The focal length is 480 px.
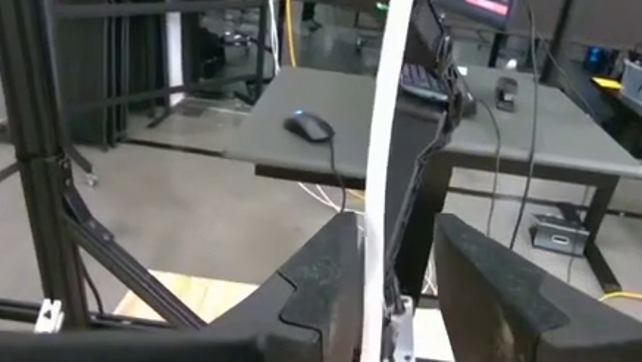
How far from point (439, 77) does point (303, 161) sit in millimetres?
428

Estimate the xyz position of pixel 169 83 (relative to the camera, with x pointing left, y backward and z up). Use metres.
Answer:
(0.978, -3.116, 0.638)

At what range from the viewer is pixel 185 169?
2.649 meters

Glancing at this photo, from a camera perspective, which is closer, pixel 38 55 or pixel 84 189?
pixel 38 55

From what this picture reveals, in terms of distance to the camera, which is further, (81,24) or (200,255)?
(81,24)

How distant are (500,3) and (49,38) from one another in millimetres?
751

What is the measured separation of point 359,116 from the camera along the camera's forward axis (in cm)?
109.0

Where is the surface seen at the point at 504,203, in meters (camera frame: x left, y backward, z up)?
(-1.052, -2.666, -0.130)

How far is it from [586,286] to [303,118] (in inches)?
69.82

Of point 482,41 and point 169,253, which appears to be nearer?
point 169,253

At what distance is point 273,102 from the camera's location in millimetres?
1136

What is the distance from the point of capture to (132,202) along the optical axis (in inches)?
92.05

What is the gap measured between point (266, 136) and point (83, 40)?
1.927m

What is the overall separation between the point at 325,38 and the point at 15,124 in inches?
118.79

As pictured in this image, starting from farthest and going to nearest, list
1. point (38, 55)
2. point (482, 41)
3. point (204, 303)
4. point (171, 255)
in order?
point (482, 41) → point (171, 255) → point (204, 303) → point (38, 55)

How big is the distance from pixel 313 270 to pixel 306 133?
0.895 meters

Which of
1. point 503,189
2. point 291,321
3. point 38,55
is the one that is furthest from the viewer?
point 503,189

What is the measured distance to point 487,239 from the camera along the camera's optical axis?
0.088 m

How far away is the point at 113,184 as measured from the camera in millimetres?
2451

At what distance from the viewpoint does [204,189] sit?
2.487 m

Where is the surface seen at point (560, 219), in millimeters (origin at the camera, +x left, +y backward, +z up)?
(-1260, -2429, -205)

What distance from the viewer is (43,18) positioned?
0.445 metres

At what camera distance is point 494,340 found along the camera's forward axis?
0.072 metres
